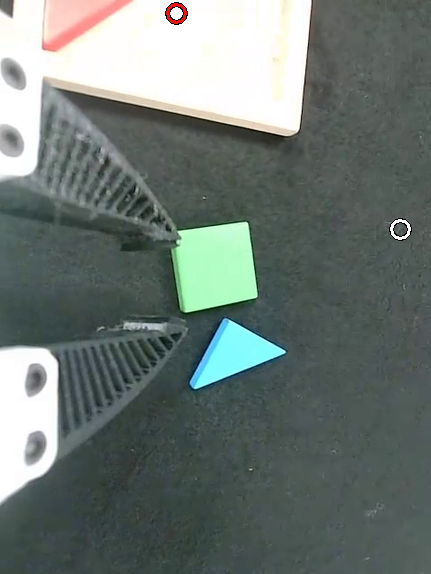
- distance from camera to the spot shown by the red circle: 6.9 inches.
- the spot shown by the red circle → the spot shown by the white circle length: 6.1 inches.
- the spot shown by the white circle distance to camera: 9.0 inches.
